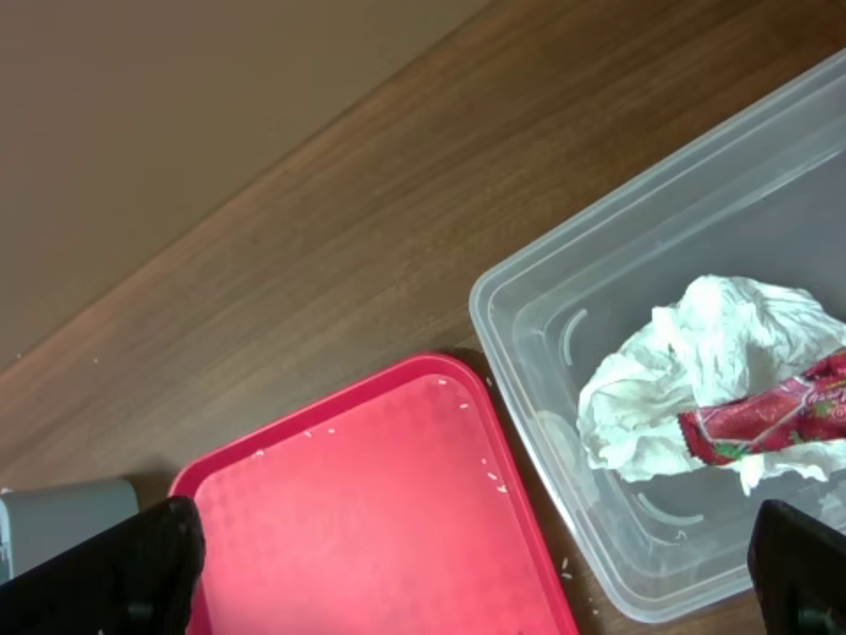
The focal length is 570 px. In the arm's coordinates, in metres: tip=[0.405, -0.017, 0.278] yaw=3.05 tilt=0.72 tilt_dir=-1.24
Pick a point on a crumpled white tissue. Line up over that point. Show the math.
Crumpled white tissue: at (712, 360)
Where the gripper would land: (627, 465)
Offset right in the picture ≈ 0.051 m
Offset up in the picture ≈ 0.059 m
Picture right, in the arm's axes = (cos(yaw), sin(yaw)) = (cos(3.05), sin(3.05)) = (-0.996, 0.091)
Picture up, in the arm's axes = (-sin(yaw), cos(yaw)) = (-0.091, -0.996)
Move = offset right × picture right + offset up × picture up = 0.051 × (-0.996, 0.091) + 0.059 × (-0.091, -0.996) = (-0.056, -0.054) m
Target = tip + move = (0.405, -0.017) + (-0.056, -0.054) = (0.349, -0.071) m
Distance to move = √((-0.056)² + (-0.054)²) = 0.078 m
Lined up to begin with (within 0.02 m)? 0.078 ≥ 0.02, so no
